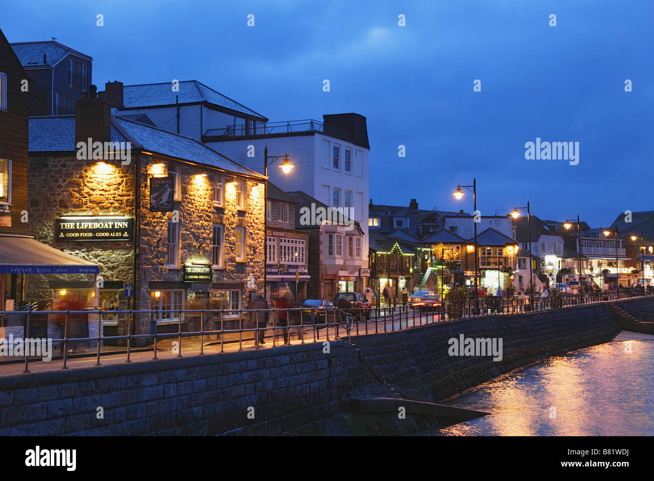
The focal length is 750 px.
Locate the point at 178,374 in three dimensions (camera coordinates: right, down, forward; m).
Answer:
(-3.08, 2.77, 15.56)

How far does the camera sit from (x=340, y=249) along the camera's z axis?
170 feet

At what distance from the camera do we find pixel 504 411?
88.9 ft

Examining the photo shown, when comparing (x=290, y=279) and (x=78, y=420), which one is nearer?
(x=78, y=420)

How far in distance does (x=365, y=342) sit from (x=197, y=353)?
9.11 metres

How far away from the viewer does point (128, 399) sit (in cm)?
1416

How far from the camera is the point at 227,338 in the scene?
60.2ft

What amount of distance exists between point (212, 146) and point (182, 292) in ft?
90.2

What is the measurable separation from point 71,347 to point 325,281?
120ft

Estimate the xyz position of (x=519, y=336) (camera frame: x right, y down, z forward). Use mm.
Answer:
(11329, 5628, 44156)

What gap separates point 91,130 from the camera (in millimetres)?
27453

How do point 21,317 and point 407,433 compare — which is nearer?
point 21,317

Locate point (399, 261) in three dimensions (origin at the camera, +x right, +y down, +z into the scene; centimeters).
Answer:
(640, 184, 6625)

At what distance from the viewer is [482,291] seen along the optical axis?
68.5 m

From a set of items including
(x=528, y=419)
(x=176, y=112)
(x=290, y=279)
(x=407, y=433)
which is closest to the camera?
(x=407, y=433)

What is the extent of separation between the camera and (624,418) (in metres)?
27.1

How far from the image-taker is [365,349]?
80.2 feet

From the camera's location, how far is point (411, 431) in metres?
22.0

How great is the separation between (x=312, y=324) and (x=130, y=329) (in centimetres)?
785

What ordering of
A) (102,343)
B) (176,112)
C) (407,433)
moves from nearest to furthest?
1. (102,343)
2. (407,433)
3. (176,112)

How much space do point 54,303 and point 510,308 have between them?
3409 centimetres

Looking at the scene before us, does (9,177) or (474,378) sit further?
(474,378)

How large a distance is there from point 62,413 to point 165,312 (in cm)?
514
